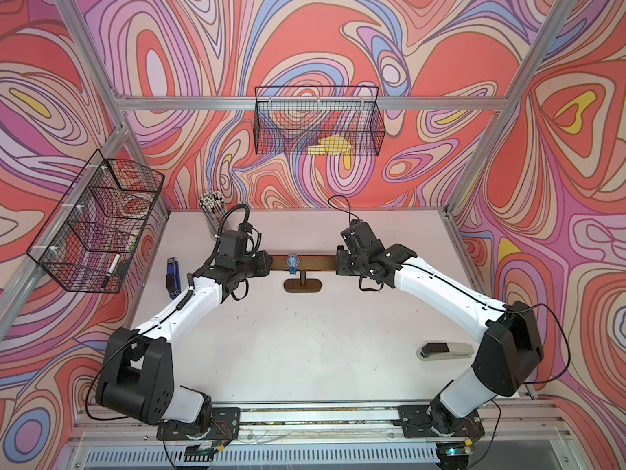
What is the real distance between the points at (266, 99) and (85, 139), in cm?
51.1
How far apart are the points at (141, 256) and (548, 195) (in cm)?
127.4
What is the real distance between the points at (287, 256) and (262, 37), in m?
0.602
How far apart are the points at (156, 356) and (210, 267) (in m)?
0.244
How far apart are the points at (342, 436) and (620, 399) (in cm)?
58.6
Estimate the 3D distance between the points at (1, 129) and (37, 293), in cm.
34.0
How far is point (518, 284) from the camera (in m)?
0.885
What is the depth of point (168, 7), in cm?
75.1
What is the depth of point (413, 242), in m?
1.119
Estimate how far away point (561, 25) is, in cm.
74.6
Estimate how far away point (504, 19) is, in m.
0.768
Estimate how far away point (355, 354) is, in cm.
86.4
